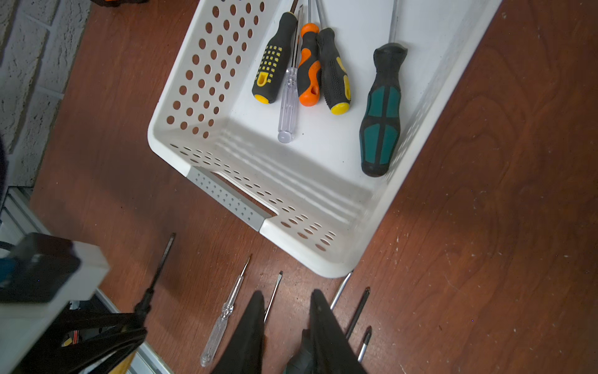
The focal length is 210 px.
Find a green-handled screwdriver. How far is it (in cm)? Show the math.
Pixel: (381, 123)
Opposite edges: (371, 176), (396, 43)
Span in pixels = sqrt((396 - 371)^2 + (176 - 43)^2) = 135 px
True span: about 10.8 cm
Distance = focal length * true span / span in pixels = 210 * 10.8 / 135 = 16.8 cm
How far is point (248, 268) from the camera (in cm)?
24.4
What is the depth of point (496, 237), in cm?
16.7
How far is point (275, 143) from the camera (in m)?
0.240
